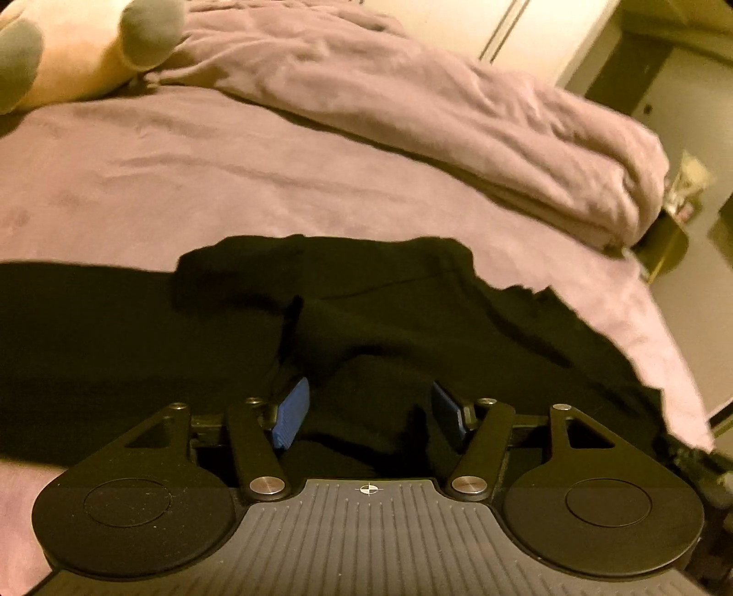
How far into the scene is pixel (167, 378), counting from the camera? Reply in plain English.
Roughly 14.3 cm from the viewpoint.
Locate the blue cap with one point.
The camera can't see the blue cap from here.
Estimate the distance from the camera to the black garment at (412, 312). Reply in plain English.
Close to 22.4 cm.
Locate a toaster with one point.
There isn't a toaster in this view.
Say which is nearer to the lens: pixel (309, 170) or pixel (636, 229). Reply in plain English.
Going with pixel (309, 170).
